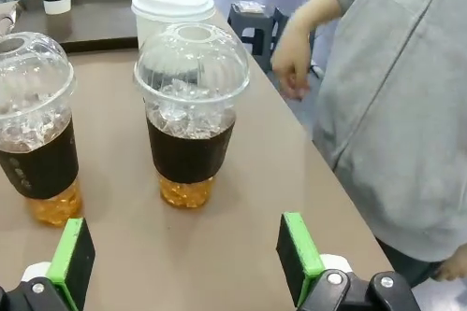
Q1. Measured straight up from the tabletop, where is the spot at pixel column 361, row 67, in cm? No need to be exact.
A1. Approximately 10 cm

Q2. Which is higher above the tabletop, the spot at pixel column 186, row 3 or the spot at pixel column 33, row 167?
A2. The spot at pixel column 186, row 3

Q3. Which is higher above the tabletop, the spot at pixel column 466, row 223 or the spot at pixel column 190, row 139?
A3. The spot at pixel column 190, row 139

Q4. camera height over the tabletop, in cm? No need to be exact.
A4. Approximately 28 cm

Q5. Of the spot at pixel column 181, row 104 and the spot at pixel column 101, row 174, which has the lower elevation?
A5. The spot at pixel column 101, row 174

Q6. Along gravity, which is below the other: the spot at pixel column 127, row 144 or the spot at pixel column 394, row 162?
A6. The spot at pixel column 127, row 144

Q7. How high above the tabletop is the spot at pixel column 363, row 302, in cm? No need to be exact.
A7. Approximately 20 cm

